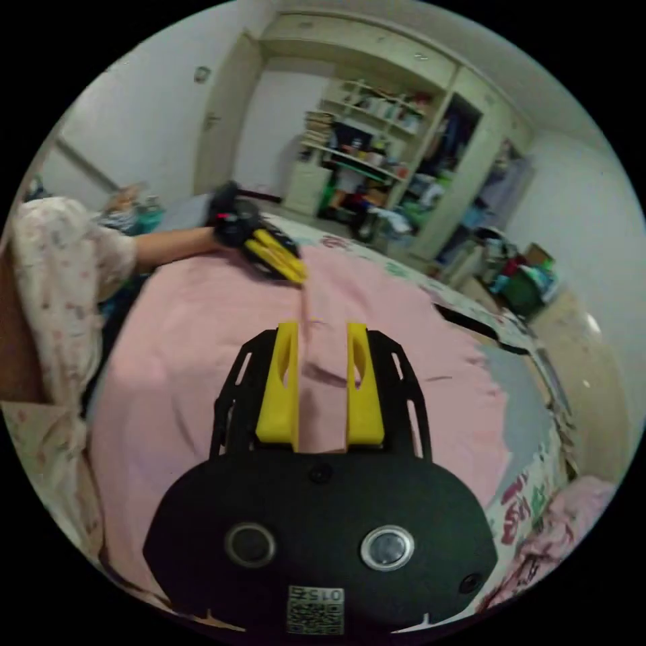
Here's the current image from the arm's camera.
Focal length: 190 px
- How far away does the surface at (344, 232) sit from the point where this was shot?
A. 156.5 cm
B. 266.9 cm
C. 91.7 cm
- B
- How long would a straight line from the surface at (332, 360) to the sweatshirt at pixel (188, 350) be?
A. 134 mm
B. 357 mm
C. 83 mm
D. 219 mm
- D
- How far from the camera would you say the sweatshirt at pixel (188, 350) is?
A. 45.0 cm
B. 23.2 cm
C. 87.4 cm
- B
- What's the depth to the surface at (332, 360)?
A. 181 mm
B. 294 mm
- B
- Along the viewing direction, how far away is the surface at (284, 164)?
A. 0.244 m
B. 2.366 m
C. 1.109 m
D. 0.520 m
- B
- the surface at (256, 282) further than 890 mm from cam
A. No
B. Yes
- A
